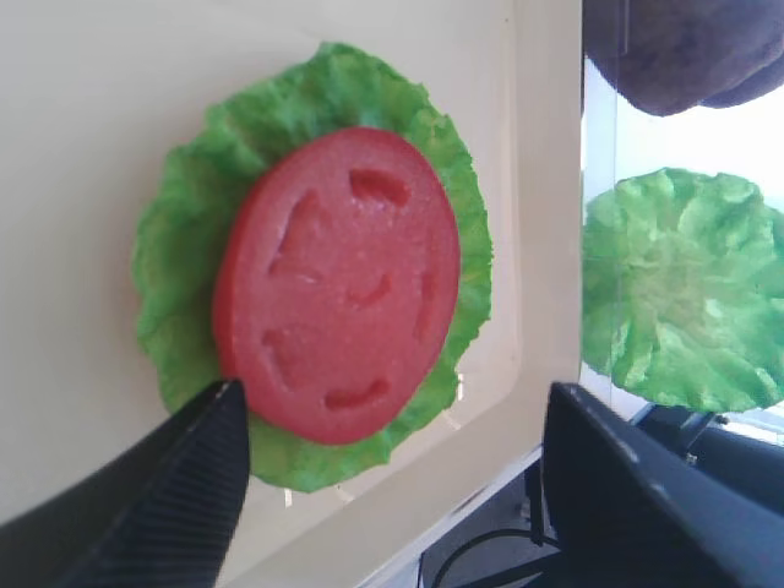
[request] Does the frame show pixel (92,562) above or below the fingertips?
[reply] below
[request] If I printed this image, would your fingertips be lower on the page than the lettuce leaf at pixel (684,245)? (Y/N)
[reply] Y
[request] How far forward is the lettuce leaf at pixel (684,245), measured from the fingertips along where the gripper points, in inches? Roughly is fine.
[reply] approx. 6 in
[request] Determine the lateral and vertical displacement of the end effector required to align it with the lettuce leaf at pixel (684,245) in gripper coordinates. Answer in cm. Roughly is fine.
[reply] right by 13 cm, then down by 2 cm
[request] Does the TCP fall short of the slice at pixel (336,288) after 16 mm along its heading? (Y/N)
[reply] Y
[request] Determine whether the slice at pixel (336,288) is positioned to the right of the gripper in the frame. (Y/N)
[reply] N
